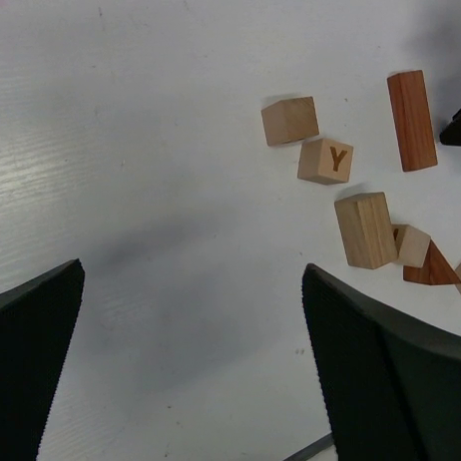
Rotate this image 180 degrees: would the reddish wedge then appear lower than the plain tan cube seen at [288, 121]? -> No.
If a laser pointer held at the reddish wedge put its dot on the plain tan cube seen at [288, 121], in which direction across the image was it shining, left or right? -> Left.
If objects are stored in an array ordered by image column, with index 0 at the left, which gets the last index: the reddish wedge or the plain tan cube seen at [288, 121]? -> The reddish wedge.
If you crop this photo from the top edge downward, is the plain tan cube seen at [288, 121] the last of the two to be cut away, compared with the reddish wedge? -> No.
